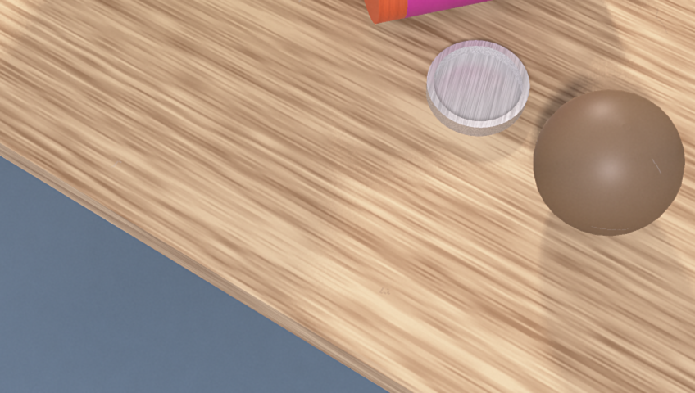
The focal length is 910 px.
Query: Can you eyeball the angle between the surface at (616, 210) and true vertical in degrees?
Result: 27 deg
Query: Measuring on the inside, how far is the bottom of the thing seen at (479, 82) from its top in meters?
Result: 0.007 m
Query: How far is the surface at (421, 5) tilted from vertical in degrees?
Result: 3 deg
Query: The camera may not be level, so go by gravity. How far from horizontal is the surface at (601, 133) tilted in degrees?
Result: 21 deg
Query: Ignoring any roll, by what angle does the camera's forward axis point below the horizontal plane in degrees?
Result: 65 deg
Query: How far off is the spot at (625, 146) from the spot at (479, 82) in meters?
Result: 0.108 m
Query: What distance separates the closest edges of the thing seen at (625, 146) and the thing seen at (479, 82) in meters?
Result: 0.025 m
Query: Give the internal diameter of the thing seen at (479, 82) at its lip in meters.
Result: 0.045 m
